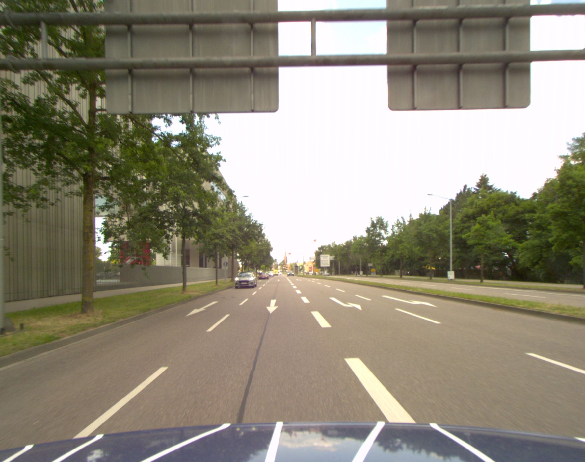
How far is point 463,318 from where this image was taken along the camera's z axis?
29.6ft

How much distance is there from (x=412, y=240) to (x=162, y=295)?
3364 cm

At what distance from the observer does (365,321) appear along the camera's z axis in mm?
8800

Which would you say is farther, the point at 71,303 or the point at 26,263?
the point at 26,263

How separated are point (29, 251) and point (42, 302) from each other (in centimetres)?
286

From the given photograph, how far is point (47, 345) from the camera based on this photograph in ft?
20.0

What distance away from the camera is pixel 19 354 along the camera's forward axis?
544 centimetres

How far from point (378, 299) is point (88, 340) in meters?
12.1

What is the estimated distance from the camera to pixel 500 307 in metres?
9.88

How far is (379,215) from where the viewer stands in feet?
200

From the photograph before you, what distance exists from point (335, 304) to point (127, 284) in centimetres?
1957

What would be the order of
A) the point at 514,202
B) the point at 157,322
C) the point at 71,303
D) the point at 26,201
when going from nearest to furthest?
the point at 26,201 < the point at 157,322 < the point at 71,303 < the point at 514,202

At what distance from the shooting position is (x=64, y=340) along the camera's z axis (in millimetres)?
6600

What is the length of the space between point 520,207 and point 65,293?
44977mm

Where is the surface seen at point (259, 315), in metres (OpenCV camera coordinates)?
(-1.26, 3.16, 10.78)

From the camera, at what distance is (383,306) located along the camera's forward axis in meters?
11.9

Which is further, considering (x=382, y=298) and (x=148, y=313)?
(x=382, y=298)

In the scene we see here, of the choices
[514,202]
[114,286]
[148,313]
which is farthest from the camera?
[514,202]

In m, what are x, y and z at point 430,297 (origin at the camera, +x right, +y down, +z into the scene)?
(6.60, 3.23, 14.40)

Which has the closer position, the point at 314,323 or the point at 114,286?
the point at 314,323

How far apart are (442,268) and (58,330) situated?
2625 inches

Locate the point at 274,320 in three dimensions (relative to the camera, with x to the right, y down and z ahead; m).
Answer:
(-0.61, 2.94, 9.51)

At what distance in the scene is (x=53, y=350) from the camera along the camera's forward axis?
5975 millimetres
